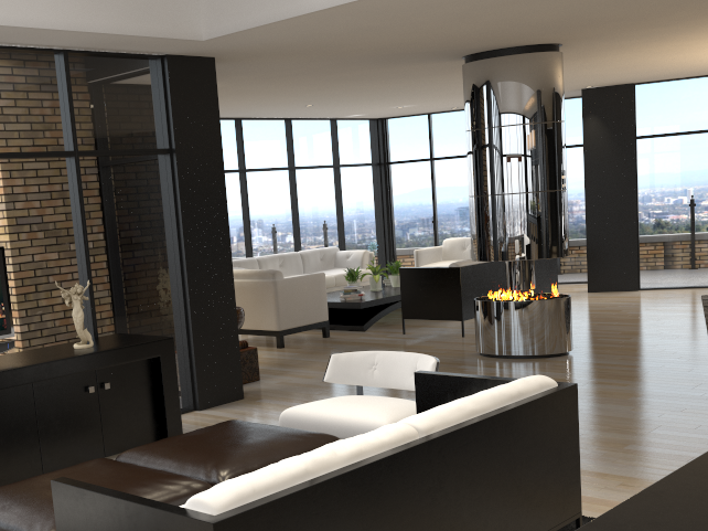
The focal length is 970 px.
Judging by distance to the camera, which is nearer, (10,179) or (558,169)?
(10,179)

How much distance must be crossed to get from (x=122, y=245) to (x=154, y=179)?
592mm

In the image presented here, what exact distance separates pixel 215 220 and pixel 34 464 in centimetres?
264

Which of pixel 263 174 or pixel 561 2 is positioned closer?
pixel 561 2

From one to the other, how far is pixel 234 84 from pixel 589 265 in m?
6.24

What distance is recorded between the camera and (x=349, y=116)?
48.5 feet

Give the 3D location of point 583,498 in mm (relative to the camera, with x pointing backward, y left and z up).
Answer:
(-4909, -1152, -1170)

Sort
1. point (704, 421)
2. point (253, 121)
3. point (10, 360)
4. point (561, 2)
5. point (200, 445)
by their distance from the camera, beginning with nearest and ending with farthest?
point (200, 445)
point (10, 360)
point (704, 421)
point (561, 2)
point (253, 121)

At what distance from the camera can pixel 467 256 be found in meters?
14.1

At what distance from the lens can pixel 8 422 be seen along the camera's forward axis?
5.63 metres

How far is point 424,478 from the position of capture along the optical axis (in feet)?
10.8

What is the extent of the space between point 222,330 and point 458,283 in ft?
11.3

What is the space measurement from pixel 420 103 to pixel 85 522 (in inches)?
438

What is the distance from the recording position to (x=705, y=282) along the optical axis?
43.7ft

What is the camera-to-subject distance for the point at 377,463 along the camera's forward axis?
310 centimetres

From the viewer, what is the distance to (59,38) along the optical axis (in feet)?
20.7

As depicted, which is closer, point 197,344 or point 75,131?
point 75,131

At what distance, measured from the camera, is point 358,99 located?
12310 mm

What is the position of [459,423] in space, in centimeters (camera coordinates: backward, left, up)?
(-353, -38, -57)

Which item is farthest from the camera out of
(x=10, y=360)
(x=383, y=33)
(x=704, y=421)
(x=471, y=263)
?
(x=471, y=263)

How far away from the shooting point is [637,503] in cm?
158

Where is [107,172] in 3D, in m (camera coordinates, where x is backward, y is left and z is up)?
(-7.05, 1.80, 0.67)

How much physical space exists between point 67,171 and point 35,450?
81.3 inches
